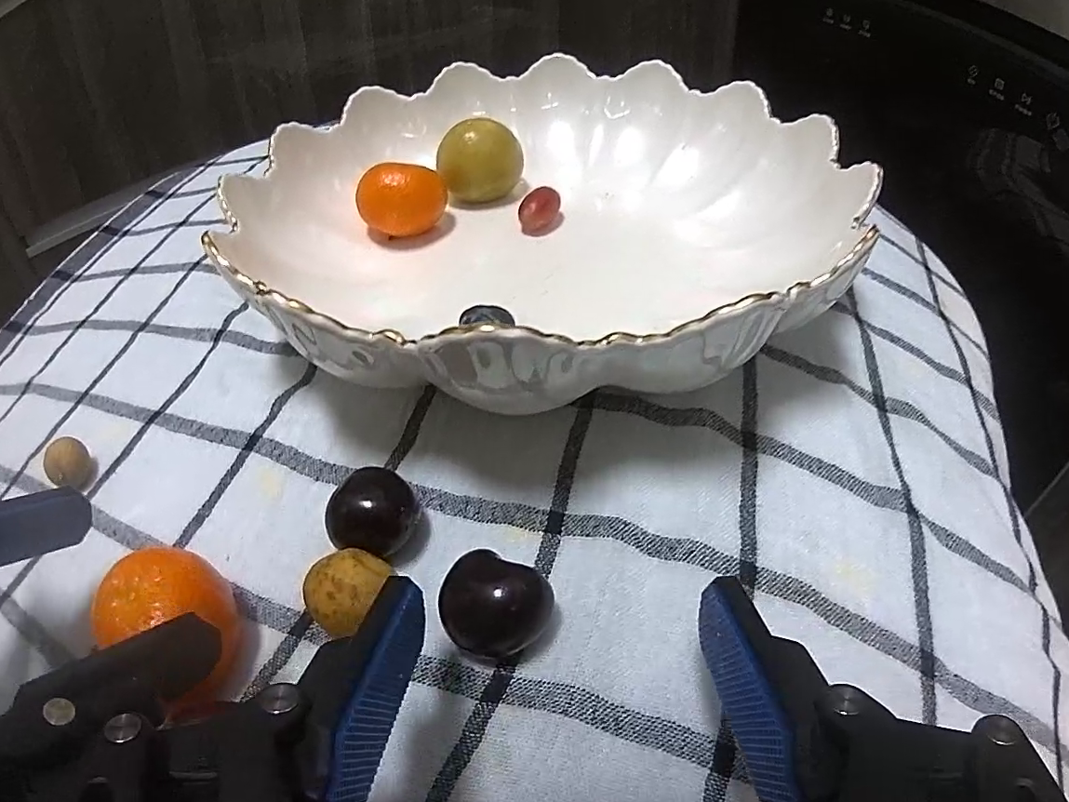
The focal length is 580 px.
Measured across, the dark cherry at 498,607 comes to 1.1 in.
Judging by eye, the dark cherry at 498,607 is 5.2 in from the camera.
